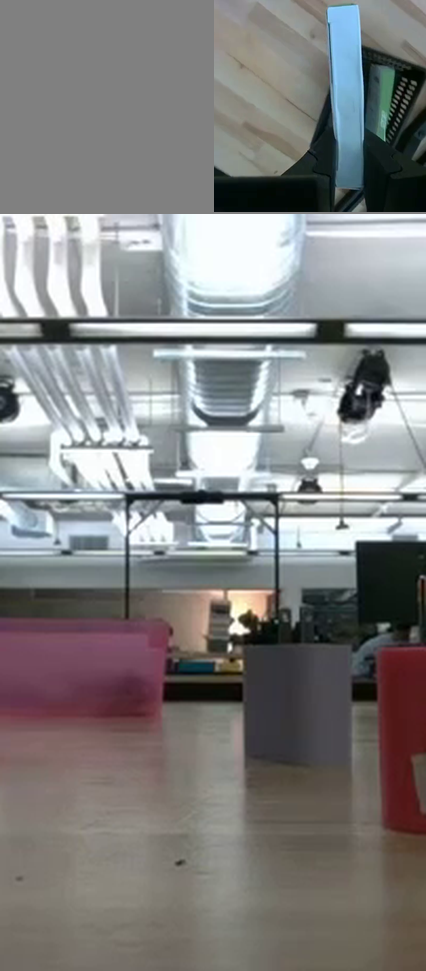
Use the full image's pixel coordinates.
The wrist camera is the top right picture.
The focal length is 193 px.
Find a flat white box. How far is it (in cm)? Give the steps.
Position in the image: (344, 83)
Opposite edges: (331, 98), (364, 96)
Apparent size = √((364 − 331)² + (98 − 96)²) = 33 px
True size ≈ 1.5 cm
Distance = focal length × true size / apparent size = 193 × 1.5 / 33 = 8.8 cm
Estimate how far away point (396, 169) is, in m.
0.062
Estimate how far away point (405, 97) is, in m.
0.269
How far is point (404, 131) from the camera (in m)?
0.307
